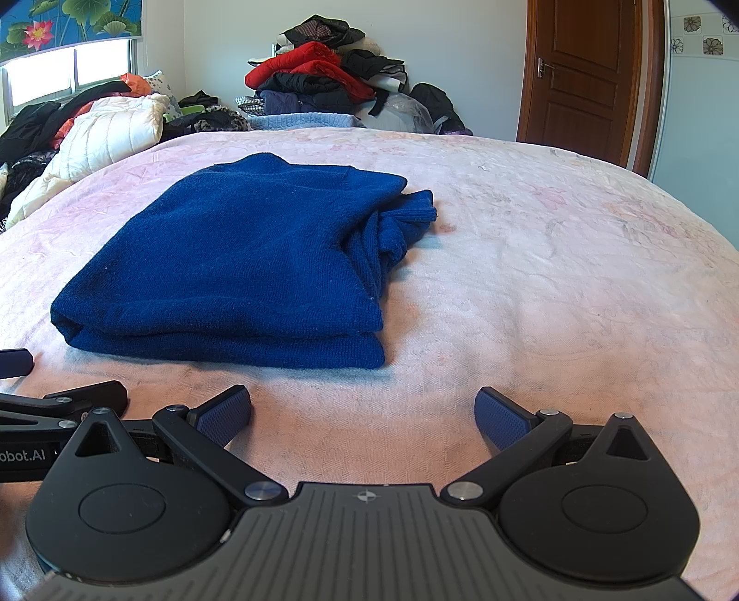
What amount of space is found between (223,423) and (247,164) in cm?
31.9

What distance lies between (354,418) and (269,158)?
31.5 cm

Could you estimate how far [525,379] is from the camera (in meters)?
0.161

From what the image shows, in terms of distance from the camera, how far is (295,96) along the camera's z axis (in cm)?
143.6

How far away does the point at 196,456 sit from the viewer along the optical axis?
0.212 ft

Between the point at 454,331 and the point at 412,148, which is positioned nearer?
the point at 454,331

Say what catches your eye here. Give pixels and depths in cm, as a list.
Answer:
- garment (240, 268): 17.7 cm
- brown door (587, 74): 146.9 cm

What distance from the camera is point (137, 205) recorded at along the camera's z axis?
13.40 inches

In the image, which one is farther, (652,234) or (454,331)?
(652,234)

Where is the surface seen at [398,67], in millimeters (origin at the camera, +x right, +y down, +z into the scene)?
(193, -1431, 1690)

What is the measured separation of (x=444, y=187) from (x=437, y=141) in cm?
28.1

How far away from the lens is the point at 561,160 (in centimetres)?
54.3

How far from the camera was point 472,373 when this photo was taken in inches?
6.52

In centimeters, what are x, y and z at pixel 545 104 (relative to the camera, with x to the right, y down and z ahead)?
(114.5, -129.3, 169.1)

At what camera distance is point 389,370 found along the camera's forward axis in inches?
6.55

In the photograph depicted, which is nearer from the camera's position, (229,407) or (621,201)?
(229,407)

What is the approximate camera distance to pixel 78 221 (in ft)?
1.051

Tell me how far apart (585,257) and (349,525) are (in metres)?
0.311
